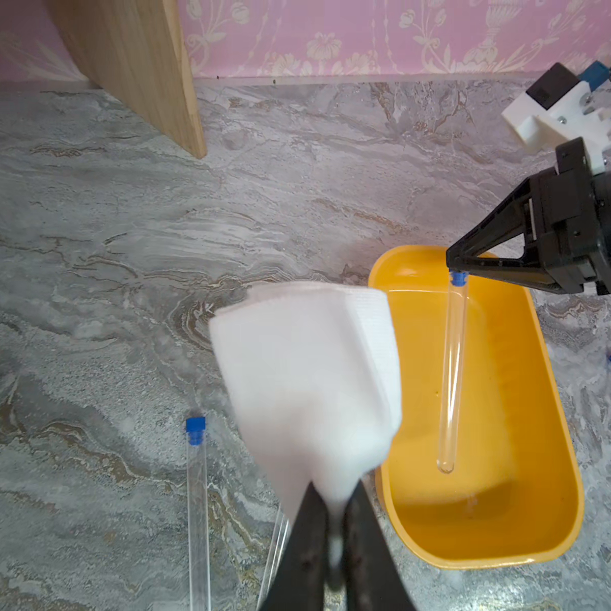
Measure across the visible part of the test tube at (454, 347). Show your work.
True span ≈ 17.6 cm
Edge pixels: (446, 473), (459, 273)
Span in the image = √((459 − 446)² + (473 − 273)²) = 200 px
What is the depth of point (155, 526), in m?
0.27
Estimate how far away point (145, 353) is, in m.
0.32
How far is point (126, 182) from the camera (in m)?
0.38
